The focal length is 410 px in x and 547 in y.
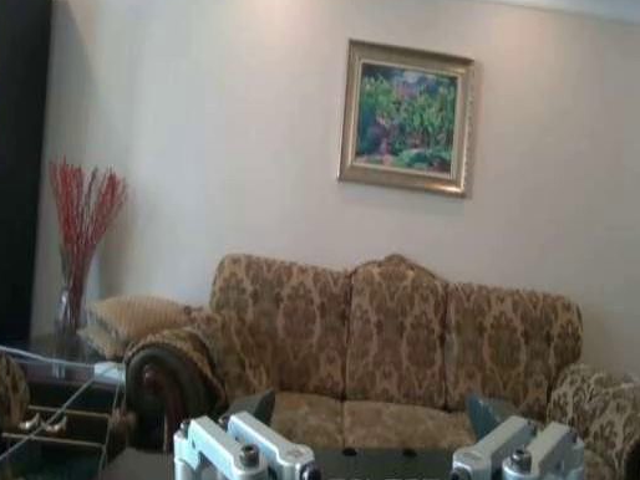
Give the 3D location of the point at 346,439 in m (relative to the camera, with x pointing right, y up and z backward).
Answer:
(0.103, -0.579, -1.533)

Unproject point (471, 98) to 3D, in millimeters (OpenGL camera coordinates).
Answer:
(932, 655, -2460)

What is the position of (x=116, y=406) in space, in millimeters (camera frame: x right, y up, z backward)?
(-796, -489, -1613)

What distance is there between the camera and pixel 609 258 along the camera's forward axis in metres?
2.38

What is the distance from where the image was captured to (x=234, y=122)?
252.9cm

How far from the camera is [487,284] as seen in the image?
240.8 cm

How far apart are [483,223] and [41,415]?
2.34 metres

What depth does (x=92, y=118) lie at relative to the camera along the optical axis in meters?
2.57

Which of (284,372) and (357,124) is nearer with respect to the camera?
(284,372)

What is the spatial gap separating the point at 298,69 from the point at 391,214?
34.64 inches

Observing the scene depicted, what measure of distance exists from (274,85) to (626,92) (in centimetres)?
220.5

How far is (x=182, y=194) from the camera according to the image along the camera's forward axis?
8.250 feet

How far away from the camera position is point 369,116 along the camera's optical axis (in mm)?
2489

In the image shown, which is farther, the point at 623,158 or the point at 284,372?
the point at 623,158

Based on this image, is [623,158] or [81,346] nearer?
[81,346]

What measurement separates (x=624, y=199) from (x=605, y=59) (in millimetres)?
673

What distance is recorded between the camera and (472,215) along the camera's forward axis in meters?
2.44

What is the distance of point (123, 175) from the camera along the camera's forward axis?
2.54 metres

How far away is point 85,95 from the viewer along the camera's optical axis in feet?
8.47

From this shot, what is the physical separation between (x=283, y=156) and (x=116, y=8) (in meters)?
1.23

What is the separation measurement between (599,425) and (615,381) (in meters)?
0.20
